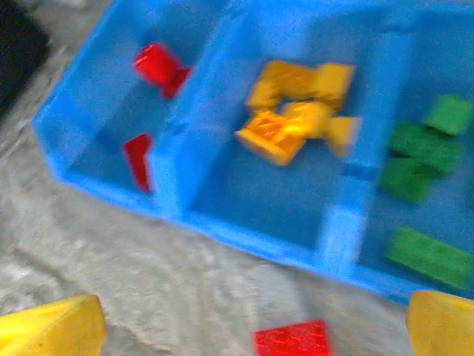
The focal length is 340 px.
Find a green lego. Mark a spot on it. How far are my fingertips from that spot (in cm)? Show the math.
Where the fingertips would meet: pixel (256, 309), depth: about 9.3 cm
Green lego: pixel (441, 262), depth: about 28.0 cm
Forward = object depth - fingertip depth = 28.0 - 9.3 = 18.7 cm
Right of the fingertips: about 15.8 cm
Down from the fingertips: about 3.1 cm
Distance = sqrt(forward^2 + right^2 + down^2) = sqrt(18.7^2 + 15.8^2 + 3.1^2) = 24.7 cm
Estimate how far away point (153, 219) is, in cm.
37.9
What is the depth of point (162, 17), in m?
0.388
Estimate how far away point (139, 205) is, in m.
0.324
